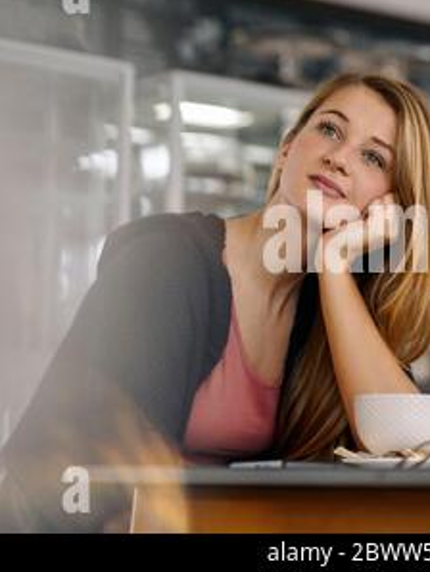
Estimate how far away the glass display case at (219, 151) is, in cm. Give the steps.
Opposite edges: (135, 97), (308, 97)
Real size ≈ 34.6 cm
Apparent size = 308 - 135 = 173 px
Focal length ≈ 2410 px
Distance = focal length * real size / apparent size = 2410 * 34.6 / 173 = 482.0 cm
